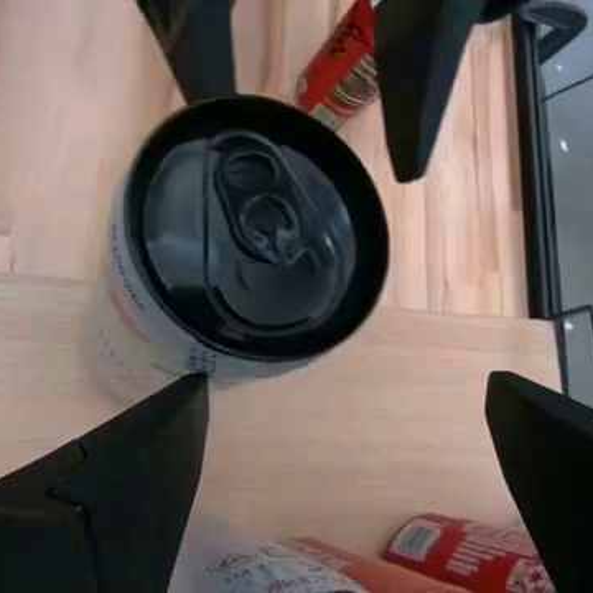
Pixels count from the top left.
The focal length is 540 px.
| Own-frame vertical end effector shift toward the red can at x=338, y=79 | up |
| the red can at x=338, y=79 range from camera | 0.431 m |
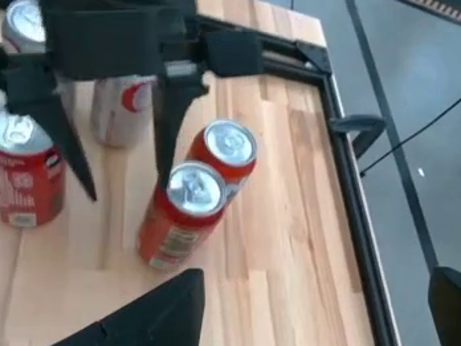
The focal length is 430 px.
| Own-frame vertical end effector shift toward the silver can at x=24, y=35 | up |
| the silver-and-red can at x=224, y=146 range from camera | 0.408 m |
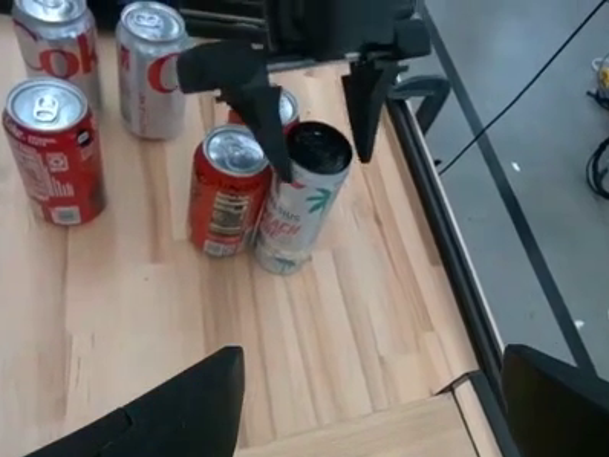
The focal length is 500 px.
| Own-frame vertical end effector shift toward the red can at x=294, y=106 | up |
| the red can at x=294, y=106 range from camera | 0.452 m |
